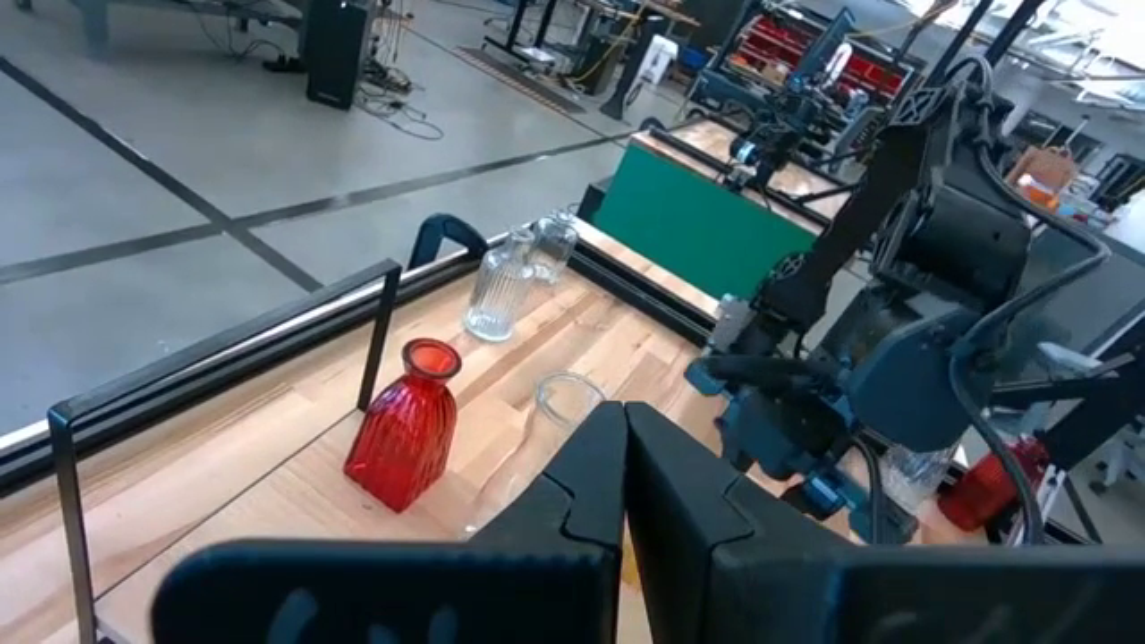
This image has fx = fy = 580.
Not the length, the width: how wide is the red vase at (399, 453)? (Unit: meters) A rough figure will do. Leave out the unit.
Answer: 0.06
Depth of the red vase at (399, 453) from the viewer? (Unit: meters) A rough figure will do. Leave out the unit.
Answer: 0.38
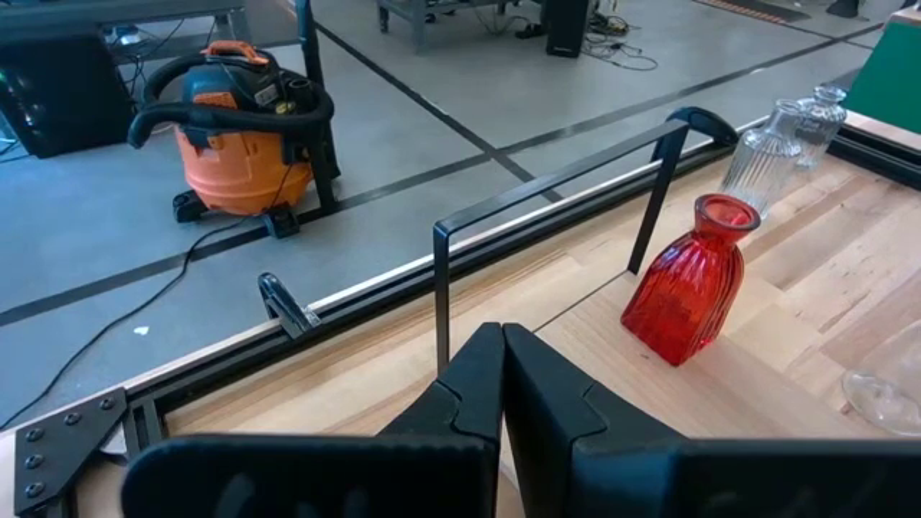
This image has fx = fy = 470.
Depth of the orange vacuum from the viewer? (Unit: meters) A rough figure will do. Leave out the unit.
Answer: 1.53
